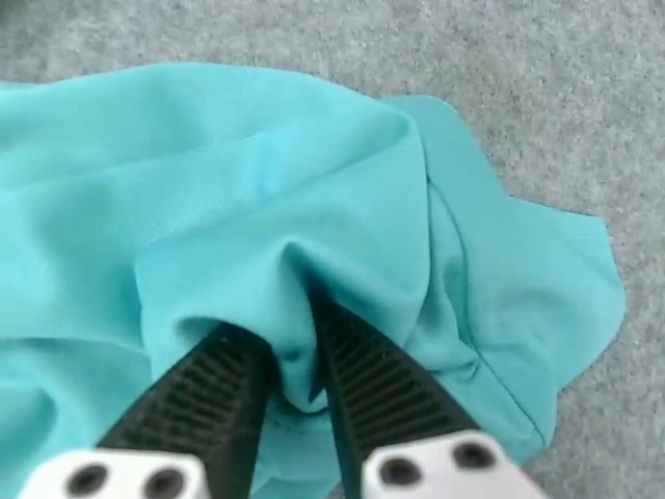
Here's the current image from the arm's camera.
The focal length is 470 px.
Need depth of point 104,63 from the camera. Roughly 14.4 centimeters.
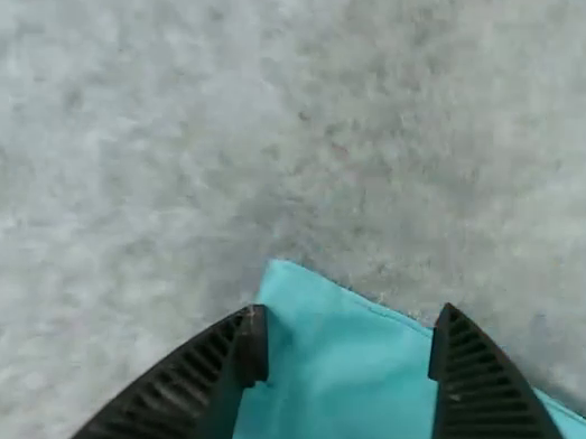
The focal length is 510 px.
Need depth of point 556,321 from the camera. Roughly 15.3 centimeters.
